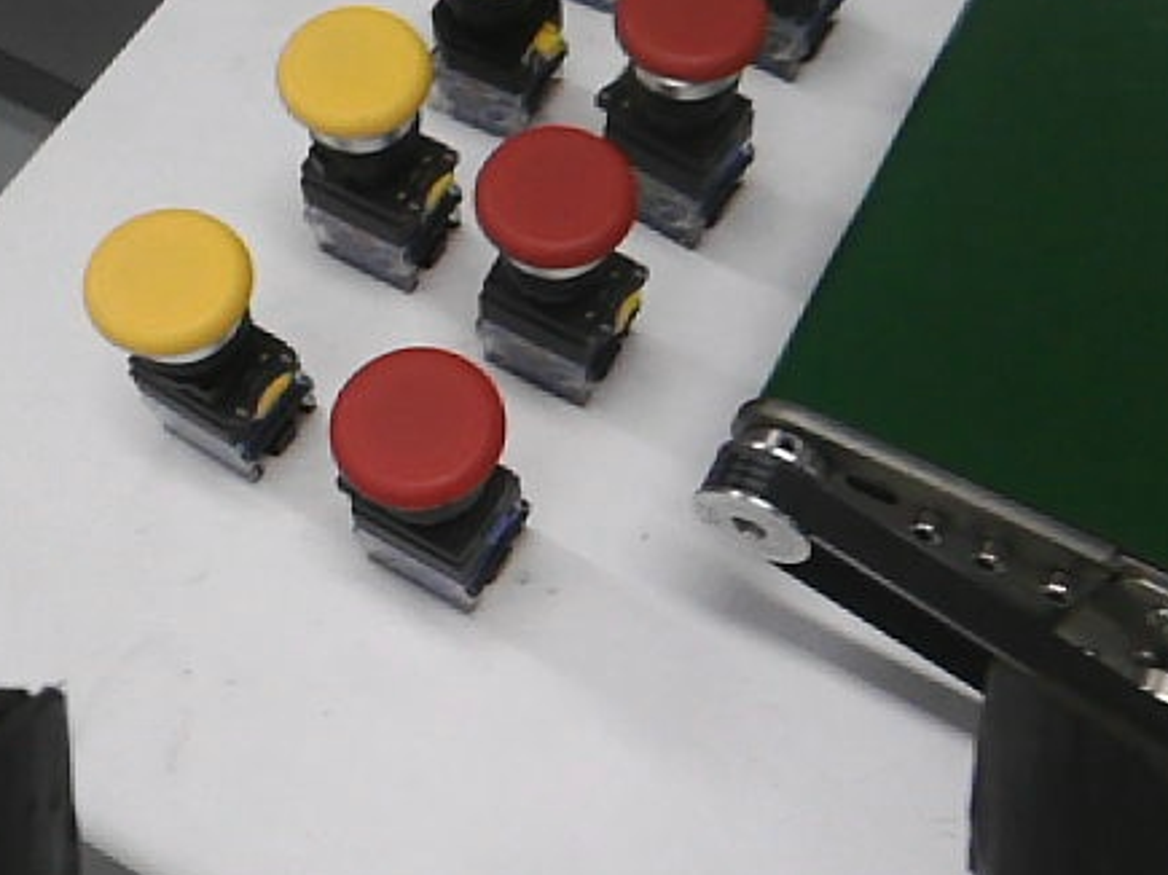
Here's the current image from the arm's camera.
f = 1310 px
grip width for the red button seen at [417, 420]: 4 centimetres.
